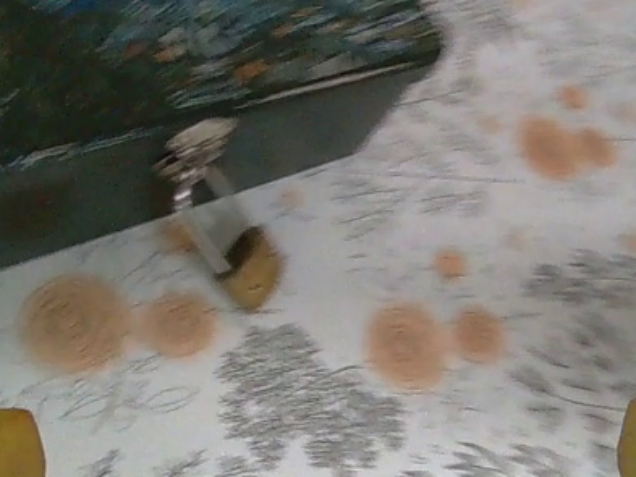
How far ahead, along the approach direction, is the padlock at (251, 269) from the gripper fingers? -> 154 mm from the fingertips.
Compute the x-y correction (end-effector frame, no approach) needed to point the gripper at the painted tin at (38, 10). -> 94 mm left and 40 mm up, then it's aligned.
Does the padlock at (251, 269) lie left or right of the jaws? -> Pretty sure it's left.
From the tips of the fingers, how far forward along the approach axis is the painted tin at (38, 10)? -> It's 142 mm.
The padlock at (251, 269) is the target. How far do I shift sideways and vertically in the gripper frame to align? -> To line the gripper up with the padlock at (251, 269) in its own frame, it should move 30 mm left and 66 mm down.
